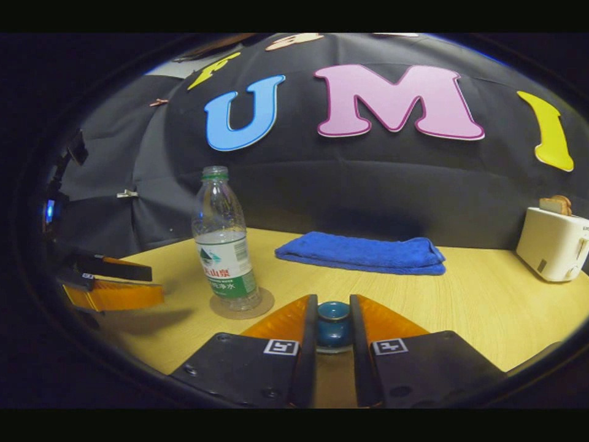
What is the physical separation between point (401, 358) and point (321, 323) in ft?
0.22

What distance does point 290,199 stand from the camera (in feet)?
1.82

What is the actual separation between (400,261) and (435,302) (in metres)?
0.13

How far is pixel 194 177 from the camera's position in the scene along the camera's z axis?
67.3cm

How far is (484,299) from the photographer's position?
167 millimetres

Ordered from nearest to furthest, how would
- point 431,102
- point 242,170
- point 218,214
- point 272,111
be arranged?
point 218,214 < point 431,102 < point 272,111 < point 242,170

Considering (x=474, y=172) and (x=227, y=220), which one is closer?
(x=227, y=220)

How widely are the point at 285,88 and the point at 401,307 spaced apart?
639mm

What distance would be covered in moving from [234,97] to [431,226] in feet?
2.46

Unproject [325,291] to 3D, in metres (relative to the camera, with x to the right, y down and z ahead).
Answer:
(0.047, 0.130, 0.298)

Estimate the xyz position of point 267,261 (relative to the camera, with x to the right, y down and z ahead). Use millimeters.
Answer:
(-65, 104, 437)

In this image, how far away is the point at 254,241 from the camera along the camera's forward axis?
57.5 centimetres

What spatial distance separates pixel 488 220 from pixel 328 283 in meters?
0.42

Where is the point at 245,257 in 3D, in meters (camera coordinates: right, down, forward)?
(-0.062, 0.050, 0.235)

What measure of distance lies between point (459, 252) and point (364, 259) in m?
0.26

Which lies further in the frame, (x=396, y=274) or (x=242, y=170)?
(x=242, y=170)

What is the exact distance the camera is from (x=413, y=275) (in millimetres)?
301

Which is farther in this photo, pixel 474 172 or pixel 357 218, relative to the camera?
pixel 357 218

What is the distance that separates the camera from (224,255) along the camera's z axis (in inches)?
8.39

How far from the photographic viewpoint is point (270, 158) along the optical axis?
20.77 inches

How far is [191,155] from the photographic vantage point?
647 millimetres

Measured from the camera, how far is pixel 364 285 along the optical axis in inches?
11.71

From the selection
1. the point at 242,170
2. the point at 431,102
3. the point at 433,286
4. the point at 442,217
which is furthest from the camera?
the point at 242,170
